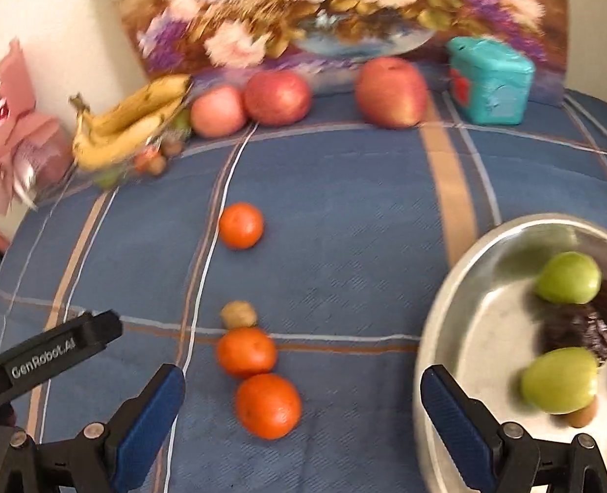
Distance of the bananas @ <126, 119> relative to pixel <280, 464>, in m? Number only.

0.406

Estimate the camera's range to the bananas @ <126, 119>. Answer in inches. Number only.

12.4

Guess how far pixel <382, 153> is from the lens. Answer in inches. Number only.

10.2

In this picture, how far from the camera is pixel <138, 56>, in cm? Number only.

31.8

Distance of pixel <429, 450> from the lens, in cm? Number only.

10.8

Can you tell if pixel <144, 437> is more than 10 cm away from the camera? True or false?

False

